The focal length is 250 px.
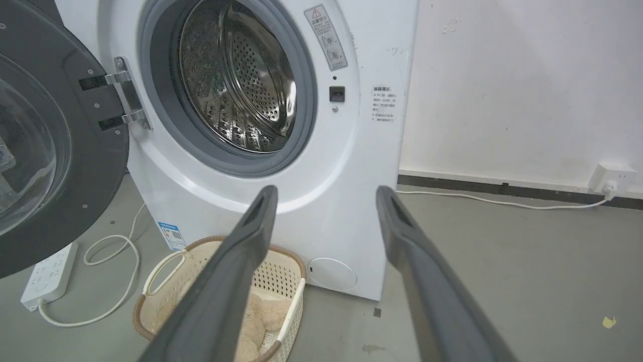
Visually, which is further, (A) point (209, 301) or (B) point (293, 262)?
(B) point (293, 262)

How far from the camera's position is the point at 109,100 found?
43.8cm

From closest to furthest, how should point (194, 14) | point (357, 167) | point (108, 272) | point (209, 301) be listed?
1. point (209, 301)
2. point (357, 167)
3. point (194, 14)
4. point (108, 272)

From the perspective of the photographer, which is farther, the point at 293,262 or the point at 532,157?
the point at 532,157

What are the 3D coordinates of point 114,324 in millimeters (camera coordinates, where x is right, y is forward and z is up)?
(-489, 562, -350)

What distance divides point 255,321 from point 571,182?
3.450 ft

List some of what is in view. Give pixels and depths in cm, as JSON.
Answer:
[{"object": "power strip", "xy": [48, 276], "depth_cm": 66.2}, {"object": "floor", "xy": [502, 261], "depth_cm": 65.5}]

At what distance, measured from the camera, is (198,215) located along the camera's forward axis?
582 millimetres

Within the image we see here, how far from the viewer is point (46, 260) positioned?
0.71 meters

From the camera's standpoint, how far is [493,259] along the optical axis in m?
0.66

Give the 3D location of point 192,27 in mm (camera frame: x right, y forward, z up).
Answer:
(-245, 467, 287)

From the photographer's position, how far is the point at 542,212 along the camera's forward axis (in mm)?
797

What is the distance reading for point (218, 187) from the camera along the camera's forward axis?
21.11 inches

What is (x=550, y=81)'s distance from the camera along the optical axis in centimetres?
67.6

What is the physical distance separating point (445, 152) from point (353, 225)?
0.59m

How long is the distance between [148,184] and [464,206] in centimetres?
95.8

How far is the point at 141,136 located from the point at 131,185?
2.578 ft

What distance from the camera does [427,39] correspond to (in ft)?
2.35
